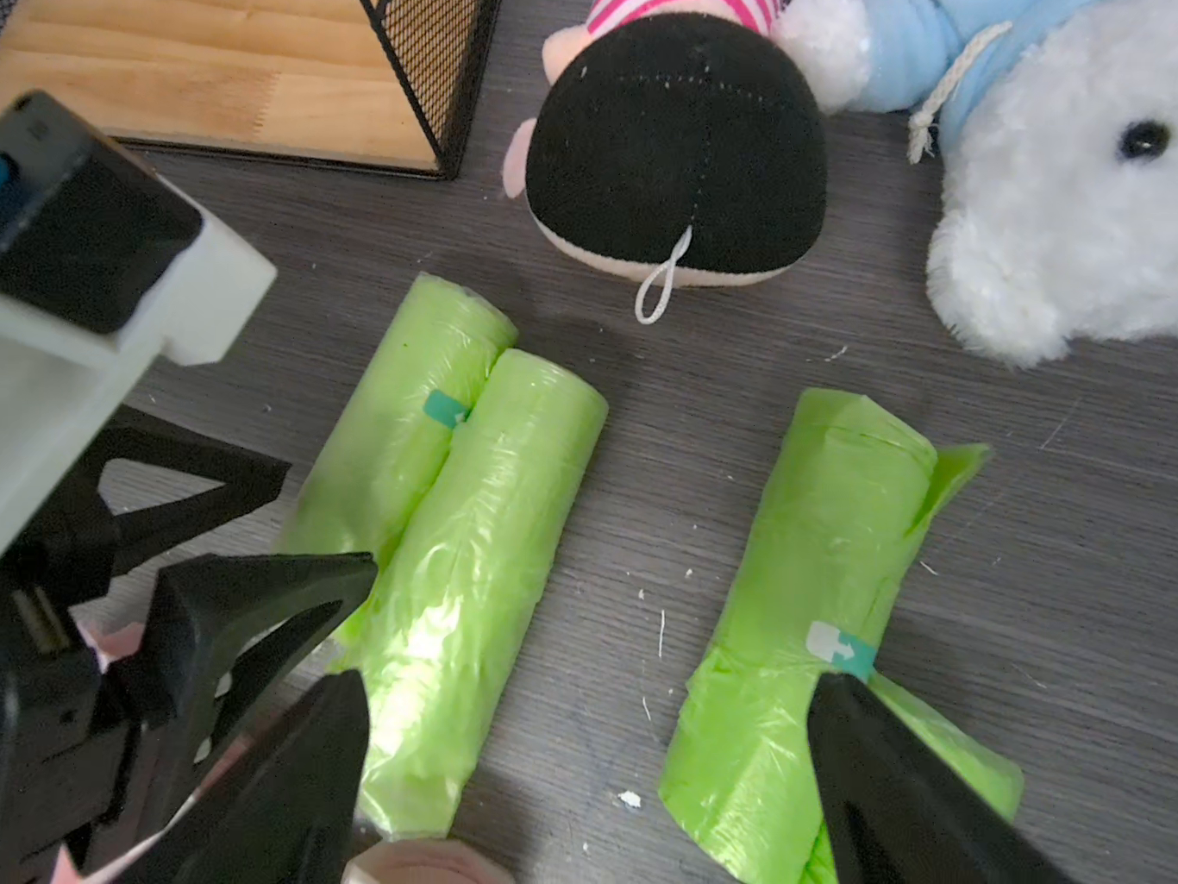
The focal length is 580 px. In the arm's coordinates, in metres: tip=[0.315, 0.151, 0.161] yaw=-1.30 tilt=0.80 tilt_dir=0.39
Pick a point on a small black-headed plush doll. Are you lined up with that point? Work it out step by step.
Small black-headed plush doll: pixel (666, 159)
Spot straight below the gripper: (645, 634)
Offset right in the picture ≈ 0.013 m
Offset up in the picture ≈ 0.140 m
Picture right, in the arm's axes = (cos(yaw), sin(yaw)) = (cos(-1.30), sin(-1.30)) = (0.267, -0.964)
Picture up, in the arm's axes = (-sin(yaw), cos(yaw)) = (0.964, 0.267)
Move = offset right × picture right + offset up × picture up = 0.013 × (0.267, -0.964) + 0.140 × (0.964, 0.267) = (0.138, 0.025) m
Target = tip + move = (0.315, 0.151) + (0.138, 0.025) = (0.453, 0.176) m
Length of the move = √(0.138² + 0.025²) = 0.140 m
Lined up (within 0.02 m)? 0.140 ≥ 0.02, so no
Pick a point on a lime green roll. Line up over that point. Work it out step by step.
Lime green roll: pixel (448, 335)
Spot straight below the gripper: (645, 634)
Offset right in the picture ≈ -0.076 m
Offset up in the picture ≈ 0.105 m
Picture right, in the arm's axes = (cos(yaw), sin(yaw)) = (cos(-1.30), sin(-1.30)) = (0.267, -0.964)
Picture up, in the arm's axes = (-sin(yaw), cos(yaw)) = (0.964, 0.267)
Move = offset right × picture right + offset up × picture up = -0.076 × (0.267, -0.964) + 0.105 × (0.964, 0.267) = (0.081, 0.101) m
Target = tip + move = (0.315, 0.151) + (0.081, 0.101) = (0.396, 0.252) m
Length of the move = √(0.081² + 0.101²) = 0.129 m
Lined up already (within 0.02 m)? 0.129 ≥ 0.02, so no
